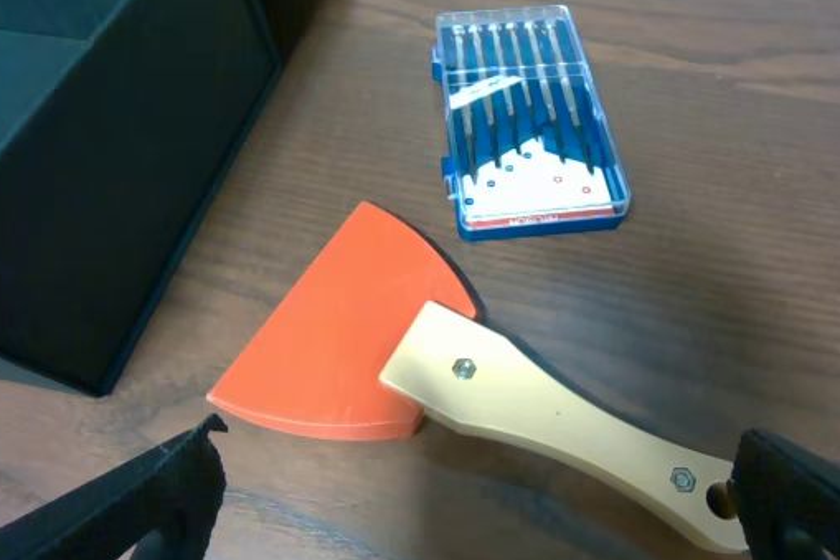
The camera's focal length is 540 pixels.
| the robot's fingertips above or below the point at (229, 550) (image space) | above |
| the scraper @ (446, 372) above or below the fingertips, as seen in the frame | above |
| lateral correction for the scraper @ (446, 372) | 0.4 inches to the left |
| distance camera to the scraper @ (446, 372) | 7.0 inches |
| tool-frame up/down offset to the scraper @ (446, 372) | 1.2 inches down |
